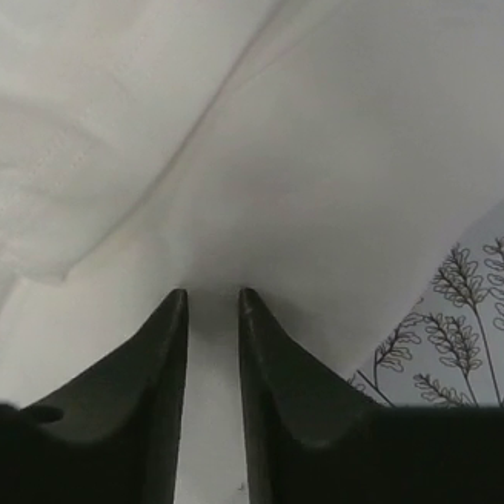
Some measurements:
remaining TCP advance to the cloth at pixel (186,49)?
Moving straight along its axis, the tool tip reaches the level of the cloth at pixel (186,49) after 35 mm.
